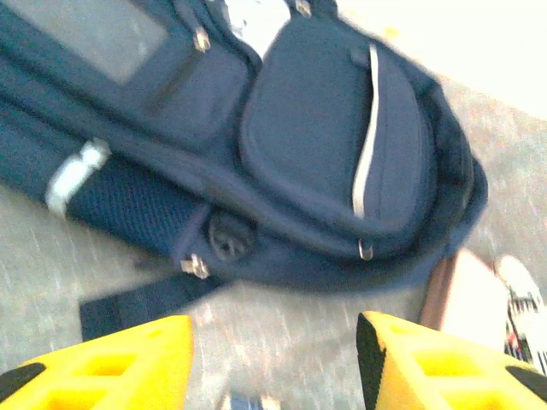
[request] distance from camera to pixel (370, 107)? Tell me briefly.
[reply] The estimated depth of pixel (370, 107) from the camera is 12.3 in.
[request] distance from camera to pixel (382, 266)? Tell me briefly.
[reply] The estimated depth of pixel (382, 266) from the camera is 10.1 in.
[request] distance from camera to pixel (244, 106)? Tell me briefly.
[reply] The estimated depth of pixel (244, 106) from the camera is 9.9 in.
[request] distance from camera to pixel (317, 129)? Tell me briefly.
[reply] The estimated depth of pixel (317, 129) from the camera is 10.6 in.
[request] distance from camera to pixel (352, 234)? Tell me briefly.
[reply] The estimated depth of pixel (352, 234) from the camera is 9.6 in.
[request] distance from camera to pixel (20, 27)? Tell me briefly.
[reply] The estimated depth of pixel (20, 27) from the camera is 7.4 in.
